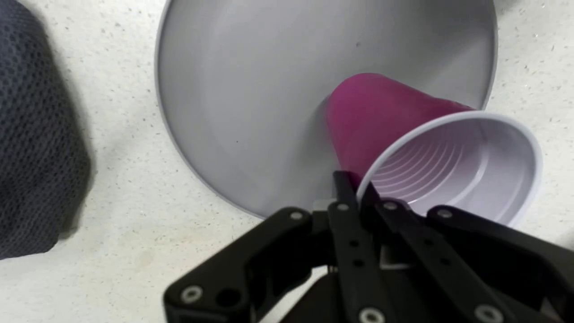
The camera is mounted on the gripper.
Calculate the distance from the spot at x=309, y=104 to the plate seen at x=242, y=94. About 5.7 cm.
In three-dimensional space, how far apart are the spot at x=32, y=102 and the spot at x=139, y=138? About 7.8 cm.
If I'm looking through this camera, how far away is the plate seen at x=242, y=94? About 27.0 cm.
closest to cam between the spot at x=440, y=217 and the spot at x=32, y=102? The spot at x=440, y=217.
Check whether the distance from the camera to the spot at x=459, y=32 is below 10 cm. No.
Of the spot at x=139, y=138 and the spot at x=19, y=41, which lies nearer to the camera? The spot at x=19, y=41.
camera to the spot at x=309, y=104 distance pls About 27.7 cm.
